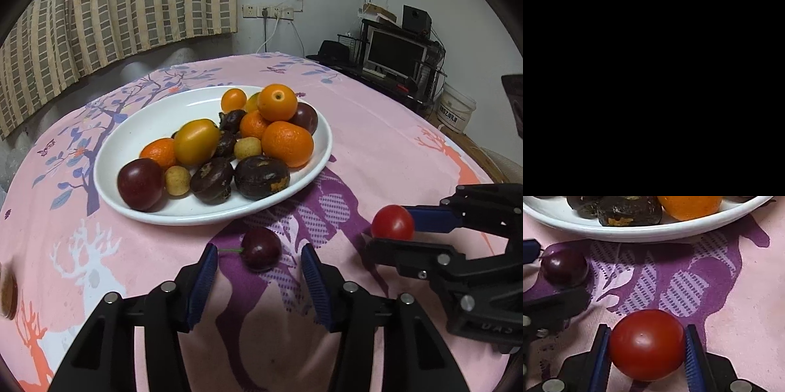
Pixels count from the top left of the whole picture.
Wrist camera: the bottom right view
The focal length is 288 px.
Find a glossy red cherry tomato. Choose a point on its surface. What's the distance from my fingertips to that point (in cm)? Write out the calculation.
Where the fingertips would meet: pixel (650, 339), depth ≈ 12.9 cm
Glossy red cherry tomato: pixel (648, 344), depth ≈ 10.3 cm
Ahead = object depth - fingertip depth = 10.3 - 12.9 = -2.6 cm
Right of the fingertips ≈ -0.1 cm
Down from the fingertips ≈ -0.6 cm
Straight-line distance = √(ahead² + right² + down²) = √((-2.6)² + (-0.1)² + (-0.6)²) = 2.7 cm
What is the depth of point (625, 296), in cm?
17.6
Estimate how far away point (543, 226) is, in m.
0.222
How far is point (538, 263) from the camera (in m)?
0.201
